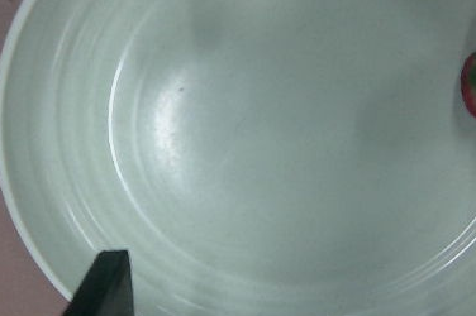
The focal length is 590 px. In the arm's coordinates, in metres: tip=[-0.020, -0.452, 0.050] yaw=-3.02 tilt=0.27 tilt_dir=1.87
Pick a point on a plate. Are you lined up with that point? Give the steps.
Plate: at (228, 106)
Spot straight below the gripper: (293, 154)
Error right in the picture ≈ -0.022 m
Error up in the picture ≈ 0.020 m
Picture right, in the arm's axes = (cos(yaw), sin(yaw)) = (cos(-3.02), sin(-3.02)) = (-0.993, -0.121)
Picture up, in the arm's axes = (-sin(yaw), cos(yaw)) = (0.121, -0.993)
Move = error right × picture right + error up × picture up = -0.022 × (-0.993, -0.121) + 0.020 × (0.121, -0.993) = (0.024, -0.017) m
Target = tip + move = (-0.020, -0.452) + (0.024, -0.017) = (0.004, -0.469) m
Distance to move = √(0.024² + (-0.017)²) = 0.029 m
Lined up (within 0.02 m)? 0.029 ≥ 0.02, so no
